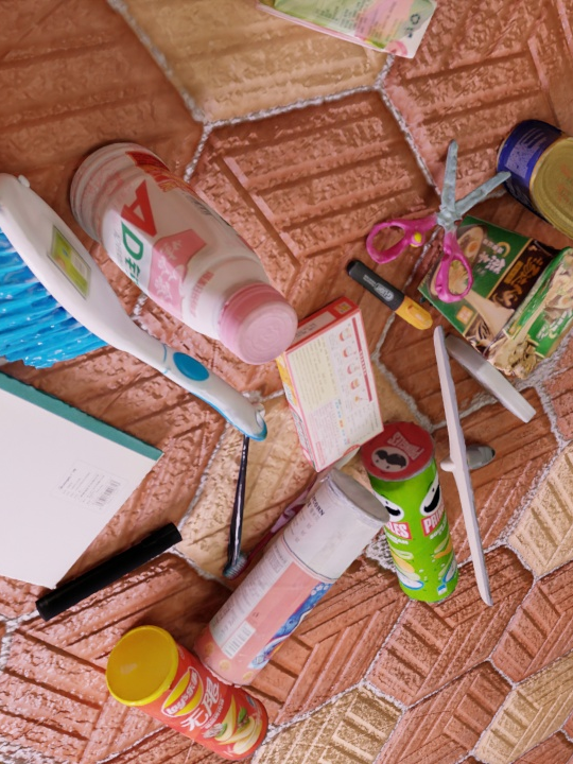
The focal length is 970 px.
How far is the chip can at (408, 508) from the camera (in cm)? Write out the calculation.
Edge pixels: (390, 422), (435, 602)
True size parallel to the image plane ≈ 19.1 cm
Apparent size = √((435 - 390)² + (602 - 422)²) = 186 px
Depth = focal length × true size / apparent size = 970 × 19.1 / 186 = 99.6 cm
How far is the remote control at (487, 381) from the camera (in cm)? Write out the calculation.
Edge pixels: (446, 336), (533, 417)
True size parallel to the image plane ≈ 11.7 cm
Apparent size = √((533 - 446)² + (417 - 336)²) = 119 px
Depth = focal length × true size / apparent size = 970 × 11.7 / 119 = 95.4 cm
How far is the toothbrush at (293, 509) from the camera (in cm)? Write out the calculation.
Edge pixels: (355, 449), (230, 580)
True size parallel to the image plane ≈ 17.2 cm
Apparent size = √((355 - 230)² + (580 - 449)²) = 181 px
Depth = focal length × true size / apparent size = 970 × 17.2 / 181 = 92.2 cm
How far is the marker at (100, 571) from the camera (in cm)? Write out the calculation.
Edge pixels: (38, 611), (178, 531)
True size parallel to the image plane ≈ 13.6 cm
Apparent size = √((178 - 38)² + (611 - 531)²) = 161 px
Depth = focal length × true size / apparent size = 970 × 13.6 / 161 = 81.9 cm
